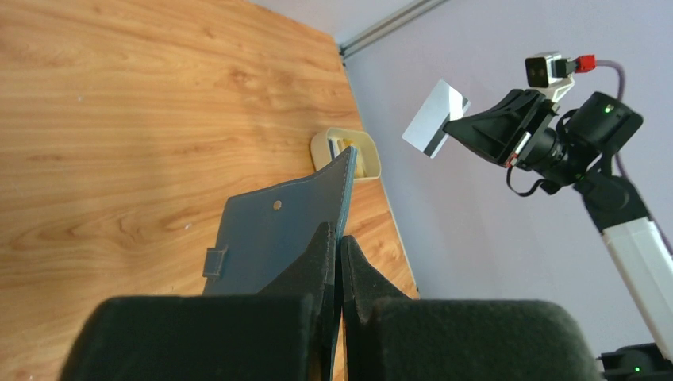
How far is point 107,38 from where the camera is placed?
14.58 inches

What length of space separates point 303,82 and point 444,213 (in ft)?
1.536

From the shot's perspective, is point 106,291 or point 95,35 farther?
point 95,35

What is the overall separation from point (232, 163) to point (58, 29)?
8.76 inches

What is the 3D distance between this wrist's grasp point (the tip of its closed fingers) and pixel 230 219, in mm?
100

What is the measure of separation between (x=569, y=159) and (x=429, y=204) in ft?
1.423

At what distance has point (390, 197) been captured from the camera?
0.926 meters

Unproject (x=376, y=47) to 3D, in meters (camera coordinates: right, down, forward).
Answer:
(0.087, -0.376, 0.876)

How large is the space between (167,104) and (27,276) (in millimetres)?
228

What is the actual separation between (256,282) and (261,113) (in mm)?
418

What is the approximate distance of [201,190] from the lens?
41.8cm

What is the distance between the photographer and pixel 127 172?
35.0cm

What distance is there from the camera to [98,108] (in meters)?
0.343

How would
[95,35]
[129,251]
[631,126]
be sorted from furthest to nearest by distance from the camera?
[631,126] → [95,35] → [129,251]

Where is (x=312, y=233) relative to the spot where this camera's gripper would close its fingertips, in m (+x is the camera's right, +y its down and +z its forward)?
(-0.013, -0.001, 0.004)

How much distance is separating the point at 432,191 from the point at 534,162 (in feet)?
1.361

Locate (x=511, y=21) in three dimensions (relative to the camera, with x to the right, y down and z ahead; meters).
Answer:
(0.358, -0.365, 0.720)

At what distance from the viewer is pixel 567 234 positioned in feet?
2.408

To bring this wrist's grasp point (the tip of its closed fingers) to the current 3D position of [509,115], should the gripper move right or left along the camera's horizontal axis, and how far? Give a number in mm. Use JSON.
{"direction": "right", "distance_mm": 212}

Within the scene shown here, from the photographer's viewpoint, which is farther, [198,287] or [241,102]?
[241,102]

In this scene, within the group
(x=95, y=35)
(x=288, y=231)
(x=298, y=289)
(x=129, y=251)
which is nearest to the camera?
(x=298, y=289)

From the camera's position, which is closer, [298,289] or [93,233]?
[298,289]

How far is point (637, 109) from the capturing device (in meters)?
0.640

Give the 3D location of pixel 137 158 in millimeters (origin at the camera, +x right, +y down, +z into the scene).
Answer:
(-219, -38, 362)

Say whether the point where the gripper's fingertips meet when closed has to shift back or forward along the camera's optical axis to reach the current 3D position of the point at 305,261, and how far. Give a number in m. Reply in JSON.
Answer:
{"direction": "back", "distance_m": 0.046}

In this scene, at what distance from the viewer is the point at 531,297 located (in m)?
0.794

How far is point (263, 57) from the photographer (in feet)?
1.924
